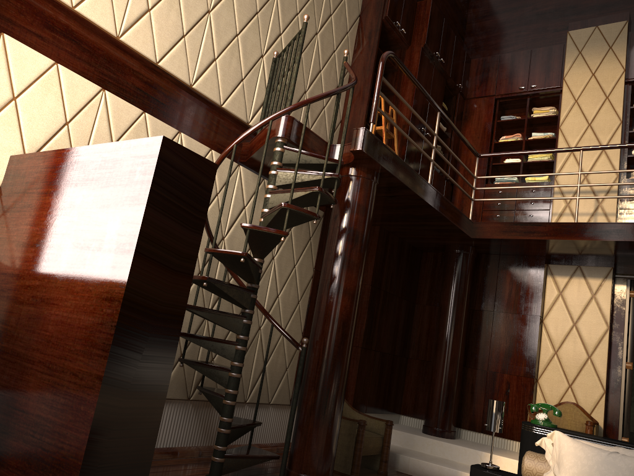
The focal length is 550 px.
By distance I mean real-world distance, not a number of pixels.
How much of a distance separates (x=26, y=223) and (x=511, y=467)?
13.6 ft

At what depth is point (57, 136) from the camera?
9.97 feet

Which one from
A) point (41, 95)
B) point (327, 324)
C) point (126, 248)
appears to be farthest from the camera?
point (327, 324)

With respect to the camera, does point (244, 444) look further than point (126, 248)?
Yes

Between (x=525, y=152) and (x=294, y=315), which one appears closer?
(x=294, y=315)

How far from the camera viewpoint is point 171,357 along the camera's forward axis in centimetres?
218

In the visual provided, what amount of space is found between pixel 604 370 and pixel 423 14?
4.01 metres

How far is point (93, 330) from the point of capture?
6.69 feet

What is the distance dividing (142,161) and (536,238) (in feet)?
12.9

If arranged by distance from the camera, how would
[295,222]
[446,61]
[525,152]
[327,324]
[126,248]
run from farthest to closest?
[446,61], [525,152], [327,324], [295,222], [126,248]

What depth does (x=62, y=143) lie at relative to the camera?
3065 millimetres

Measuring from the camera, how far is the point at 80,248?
88.1 inches

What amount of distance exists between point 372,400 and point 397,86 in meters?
3.23

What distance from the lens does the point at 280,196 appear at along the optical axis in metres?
3.57

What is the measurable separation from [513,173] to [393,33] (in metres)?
2.20

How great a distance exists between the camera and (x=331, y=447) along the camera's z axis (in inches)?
143

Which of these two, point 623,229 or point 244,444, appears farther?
point 623,229

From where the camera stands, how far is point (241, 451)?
350 centimetres

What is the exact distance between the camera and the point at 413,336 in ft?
20.1

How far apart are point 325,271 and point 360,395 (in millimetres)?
1929

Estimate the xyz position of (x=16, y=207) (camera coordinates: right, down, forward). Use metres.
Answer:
(-1.45, -0.14, 2.64)

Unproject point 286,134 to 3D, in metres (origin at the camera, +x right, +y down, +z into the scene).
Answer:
(-0.20, -0.69, 3.70)

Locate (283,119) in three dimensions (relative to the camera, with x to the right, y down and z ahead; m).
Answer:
(-0.23, -0.80, 3.71)
